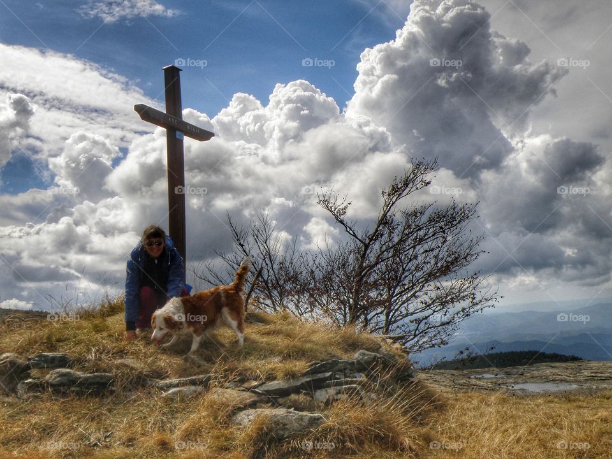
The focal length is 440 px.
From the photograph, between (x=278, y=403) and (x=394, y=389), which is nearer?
(x=278, y=403)

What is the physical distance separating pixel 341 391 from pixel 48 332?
472cm

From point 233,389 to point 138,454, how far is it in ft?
4.60

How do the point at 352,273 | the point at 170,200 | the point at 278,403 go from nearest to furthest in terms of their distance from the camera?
1. the point at 278,403
2. the point at 170,200
3. the point at 352,273

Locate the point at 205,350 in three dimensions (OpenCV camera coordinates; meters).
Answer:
(-1.52, 1.83, 6.70)

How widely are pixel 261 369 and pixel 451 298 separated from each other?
21.0 feet

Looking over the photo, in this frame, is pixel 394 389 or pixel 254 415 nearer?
pixel 254 415

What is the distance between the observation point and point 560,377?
11.5m

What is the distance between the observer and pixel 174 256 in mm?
7211

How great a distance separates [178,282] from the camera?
7035 millimetres

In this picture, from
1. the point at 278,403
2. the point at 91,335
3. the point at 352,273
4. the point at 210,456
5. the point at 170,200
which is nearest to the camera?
the point at 210,456

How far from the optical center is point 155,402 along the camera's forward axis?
568cm

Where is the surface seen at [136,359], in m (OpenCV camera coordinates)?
(-2.47, 1.90, 6.44)

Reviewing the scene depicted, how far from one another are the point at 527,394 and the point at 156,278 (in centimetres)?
772

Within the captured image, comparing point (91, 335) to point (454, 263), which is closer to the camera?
point (91, 335)

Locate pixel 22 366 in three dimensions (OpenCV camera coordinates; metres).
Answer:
(-4.09, 1.97, 6.39)

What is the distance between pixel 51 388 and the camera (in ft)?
19.7

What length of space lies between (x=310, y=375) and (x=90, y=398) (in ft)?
9.71

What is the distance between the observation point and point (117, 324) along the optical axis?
7668mm

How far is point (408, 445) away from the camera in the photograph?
5.34 metres

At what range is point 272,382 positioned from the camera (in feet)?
19.8

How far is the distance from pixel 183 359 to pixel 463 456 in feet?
13.0

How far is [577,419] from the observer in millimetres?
6949
